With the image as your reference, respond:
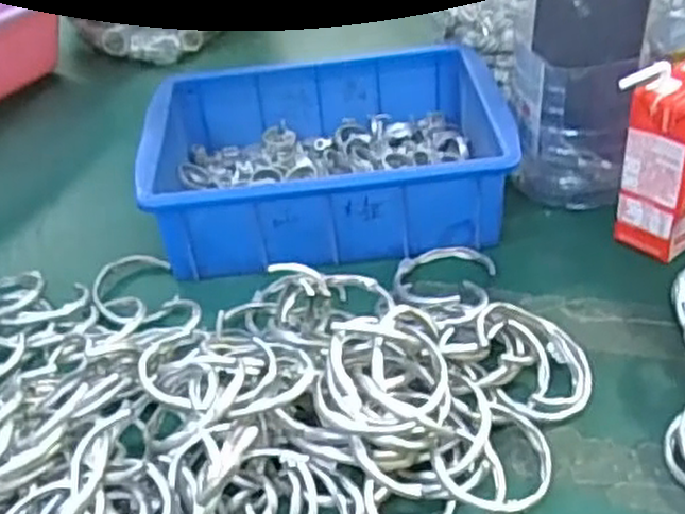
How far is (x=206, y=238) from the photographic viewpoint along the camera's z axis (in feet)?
1.695

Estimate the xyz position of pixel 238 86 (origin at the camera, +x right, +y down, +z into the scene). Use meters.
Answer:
(-0.081, -0.132, 0.625)

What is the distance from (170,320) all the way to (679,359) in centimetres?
30.2

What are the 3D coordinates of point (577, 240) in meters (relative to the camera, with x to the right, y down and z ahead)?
(0.154, -0.011, 0.534)

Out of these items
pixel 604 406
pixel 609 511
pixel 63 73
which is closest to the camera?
pixel 609 511

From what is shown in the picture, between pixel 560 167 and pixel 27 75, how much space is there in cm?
51.1

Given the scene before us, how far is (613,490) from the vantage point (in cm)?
38.9

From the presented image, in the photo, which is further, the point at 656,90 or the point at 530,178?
the point at 530,178

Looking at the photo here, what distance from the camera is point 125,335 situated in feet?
1.568

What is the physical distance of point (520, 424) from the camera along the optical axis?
415 mm

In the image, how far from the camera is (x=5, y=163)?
687mm

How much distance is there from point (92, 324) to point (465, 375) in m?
0.233

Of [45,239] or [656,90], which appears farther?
[45,239]

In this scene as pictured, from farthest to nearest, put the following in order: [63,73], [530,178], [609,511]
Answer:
[63,73]
[530,178]
[609,511]

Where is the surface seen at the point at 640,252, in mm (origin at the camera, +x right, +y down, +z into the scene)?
(190, -3, 519)

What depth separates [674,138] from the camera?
46.6cm

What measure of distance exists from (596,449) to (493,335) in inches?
3.19

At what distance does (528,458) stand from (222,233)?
23.2 centimetres

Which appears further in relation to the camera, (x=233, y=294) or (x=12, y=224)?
(x=12, y=224)

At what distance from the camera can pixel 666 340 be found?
46.0cm

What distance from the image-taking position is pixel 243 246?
1.714 feet

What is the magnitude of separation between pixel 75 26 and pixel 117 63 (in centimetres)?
8.1

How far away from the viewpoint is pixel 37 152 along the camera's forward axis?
69.6 cm
